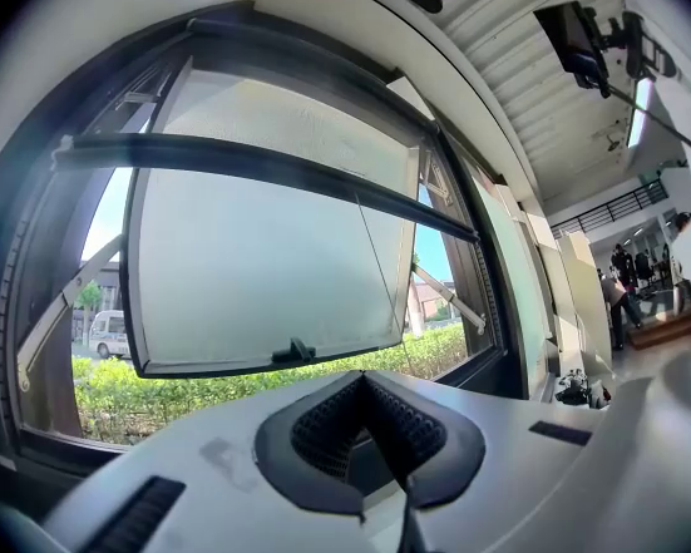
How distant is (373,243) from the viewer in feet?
2.00

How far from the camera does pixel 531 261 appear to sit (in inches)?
54.76

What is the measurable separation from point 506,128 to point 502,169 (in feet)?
1.75

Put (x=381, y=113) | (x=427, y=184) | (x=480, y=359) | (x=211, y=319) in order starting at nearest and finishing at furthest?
(x=480, y=359) < (x=211, y=319) < (x=381, y=113) < (x=427, y=184)

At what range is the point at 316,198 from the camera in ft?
1.63

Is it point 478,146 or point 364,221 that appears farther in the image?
point 478,146

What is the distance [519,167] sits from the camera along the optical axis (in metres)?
1.47

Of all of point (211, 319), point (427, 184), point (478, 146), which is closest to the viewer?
point (211, 319)

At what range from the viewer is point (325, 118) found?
476 millimetres

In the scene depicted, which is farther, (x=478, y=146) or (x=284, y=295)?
(x=478, y=146)

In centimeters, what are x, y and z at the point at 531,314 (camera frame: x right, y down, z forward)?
(128.5, 26.1, 96.6)

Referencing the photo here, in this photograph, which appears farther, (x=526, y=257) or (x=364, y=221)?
(x=526, y=257)

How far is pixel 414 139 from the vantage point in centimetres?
59.5

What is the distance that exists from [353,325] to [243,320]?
1.051 ft

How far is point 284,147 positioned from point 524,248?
219.6 centimetres

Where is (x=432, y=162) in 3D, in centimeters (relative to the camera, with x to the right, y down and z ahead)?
(30.0, -40.7, 57.3)

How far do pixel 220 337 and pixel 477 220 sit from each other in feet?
2.46

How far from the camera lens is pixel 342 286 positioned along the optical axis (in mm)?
567

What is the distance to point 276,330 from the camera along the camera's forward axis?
473 mm

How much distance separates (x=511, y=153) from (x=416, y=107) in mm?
1589

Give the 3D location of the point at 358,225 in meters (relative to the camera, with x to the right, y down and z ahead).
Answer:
(0.038, -0.160, 0.575)

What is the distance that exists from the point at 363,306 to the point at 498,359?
0.41 meters

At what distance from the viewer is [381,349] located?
0.64 metres
